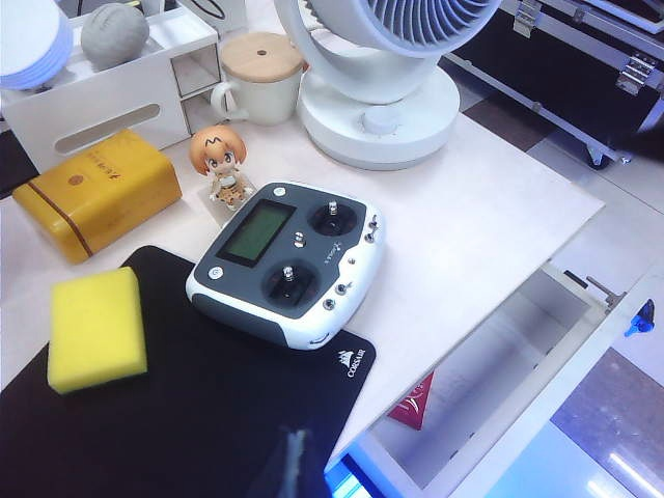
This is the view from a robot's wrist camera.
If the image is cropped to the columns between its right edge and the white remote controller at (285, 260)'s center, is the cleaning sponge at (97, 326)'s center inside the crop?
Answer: No.
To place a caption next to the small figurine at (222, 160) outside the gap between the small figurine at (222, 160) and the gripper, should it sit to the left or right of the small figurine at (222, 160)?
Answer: Left.
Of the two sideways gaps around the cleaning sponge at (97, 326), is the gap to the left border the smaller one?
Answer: Yes.
